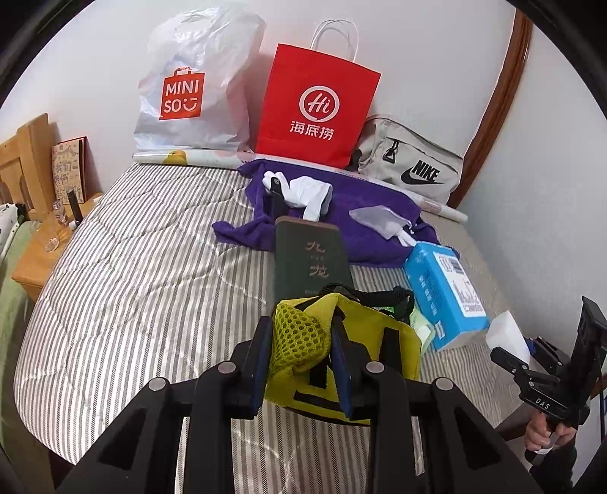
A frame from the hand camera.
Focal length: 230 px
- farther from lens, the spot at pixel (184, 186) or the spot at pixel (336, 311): spot at pixel (184, 186)
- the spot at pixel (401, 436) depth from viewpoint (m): 0.044
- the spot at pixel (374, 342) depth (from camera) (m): 0.131
